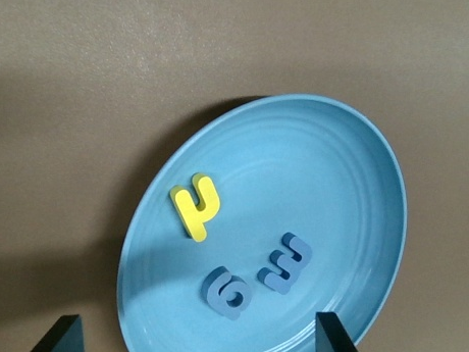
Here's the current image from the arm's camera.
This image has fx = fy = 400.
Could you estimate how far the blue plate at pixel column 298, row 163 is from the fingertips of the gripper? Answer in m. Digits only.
0.121
